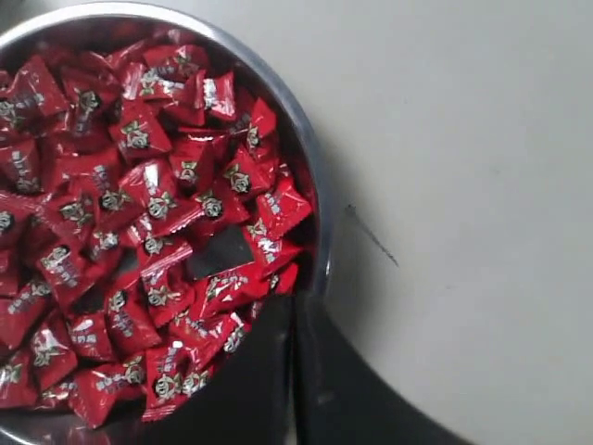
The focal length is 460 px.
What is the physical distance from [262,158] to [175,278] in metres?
0.080

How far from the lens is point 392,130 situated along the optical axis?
0.839 ft

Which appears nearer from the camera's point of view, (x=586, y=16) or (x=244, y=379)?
(x=244, y=379)

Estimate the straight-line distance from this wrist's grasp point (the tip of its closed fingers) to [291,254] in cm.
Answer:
11.5

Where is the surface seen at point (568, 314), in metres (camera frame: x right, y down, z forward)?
(0.142, 0.058, 0.239)

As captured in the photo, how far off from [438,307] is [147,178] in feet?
0.556

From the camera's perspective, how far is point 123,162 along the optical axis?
0.829 ft

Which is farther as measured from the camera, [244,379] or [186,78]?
[186,78]

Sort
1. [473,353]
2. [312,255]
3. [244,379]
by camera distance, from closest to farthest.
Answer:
[244,379]
[312,255]
[473,353]

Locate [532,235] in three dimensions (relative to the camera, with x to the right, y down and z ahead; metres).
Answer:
(0.126, 0.017, 0.244)

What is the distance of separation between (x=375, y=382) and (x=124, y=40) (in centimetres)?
23.9

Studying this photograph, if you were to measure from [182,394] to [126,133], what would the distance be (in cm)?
13.7

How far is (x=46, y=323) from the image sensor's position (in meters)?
0.250

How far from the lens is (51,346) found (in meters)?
0.243

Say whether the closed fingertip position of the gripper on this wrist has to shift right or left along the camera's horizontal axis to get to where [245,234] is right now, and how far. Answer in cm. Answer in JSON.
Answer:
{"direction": "left", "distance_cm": 2.6}

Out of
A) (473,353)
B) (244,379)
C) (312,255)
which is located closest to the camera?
(244,379)

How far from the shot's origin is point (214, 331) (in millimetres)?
236

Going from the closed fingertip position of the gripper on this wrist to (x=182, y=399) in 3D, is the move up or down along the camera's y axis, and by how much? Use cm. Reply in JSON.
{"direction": "down", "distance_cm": 6.8}

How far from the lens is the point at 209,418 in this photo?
64 mm

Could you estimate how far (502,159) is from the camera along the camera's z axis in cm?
24.8

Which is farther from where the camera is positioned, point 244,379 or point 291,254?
point 291,254

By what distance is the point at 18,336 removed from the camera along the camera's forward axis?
0.802 ft

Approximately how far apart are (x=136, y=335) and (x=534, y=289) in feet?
0.696

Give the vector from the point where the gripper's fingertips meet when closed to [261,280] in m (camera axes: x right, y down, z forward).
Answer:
(-0.017, 0.008, 0.118)

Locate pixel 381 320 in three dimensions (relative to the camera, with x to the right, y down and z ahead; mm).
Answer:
(47, 64, 249)

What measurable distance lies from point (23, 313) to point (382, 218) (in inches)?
7.89

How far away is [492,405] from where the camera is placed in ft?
0.788
